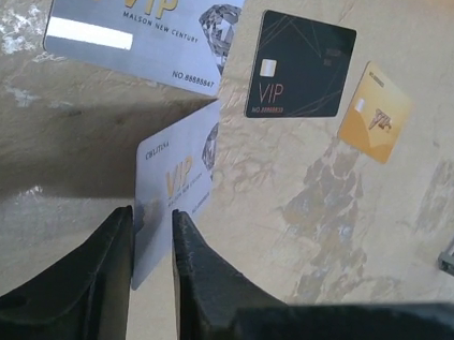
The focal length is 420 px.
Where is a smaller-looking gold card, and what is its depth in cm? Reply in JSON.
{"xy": [375, 113], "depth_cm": 29.6}
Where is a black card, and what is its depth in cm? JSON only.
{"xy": [299, 64], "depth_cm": 22.8}
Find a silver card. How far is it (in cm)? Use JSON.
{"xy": [178, 172], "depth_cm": 17.3}
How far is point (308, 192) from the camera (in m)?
0.274
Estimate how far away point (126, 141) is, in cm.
17.6
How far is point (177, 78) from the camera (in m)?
0.182
